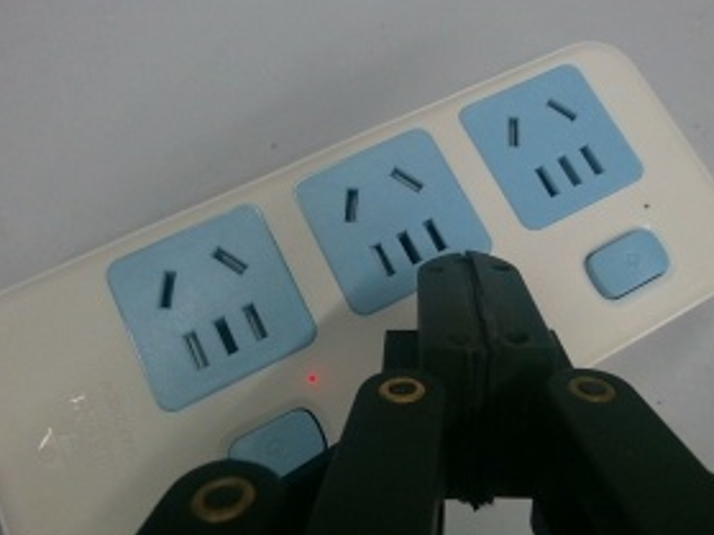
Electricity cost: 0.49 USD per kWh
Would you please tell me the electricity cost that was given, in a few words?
0.49 USD per kWh
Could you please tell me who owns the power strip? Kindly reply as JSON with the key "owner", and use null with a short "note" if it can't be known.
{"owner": null, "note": "The photo doesn't show who owns it."}
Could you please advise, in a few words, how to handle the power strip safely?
Keep metal out of the slots.
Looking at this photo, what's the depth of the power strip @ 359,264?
I'd say 120 mm.
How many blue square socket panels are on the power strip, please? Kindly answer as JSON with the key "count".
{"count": 3}
